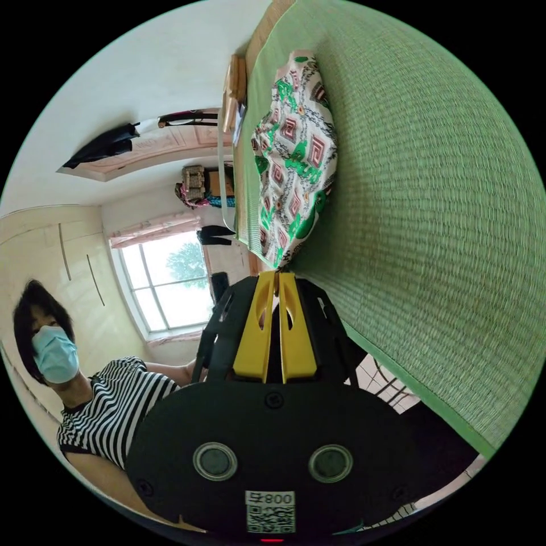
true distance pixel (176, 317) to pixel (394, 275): 4.252 m
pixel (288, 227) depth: 0.280 m
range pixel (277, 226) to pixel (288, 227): 0.041 m
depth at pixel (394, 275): 0.114 m
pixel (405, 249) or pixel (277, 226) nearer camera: pixel (405, 249)
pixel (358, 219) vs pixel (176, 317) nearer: pixel (358, 219)
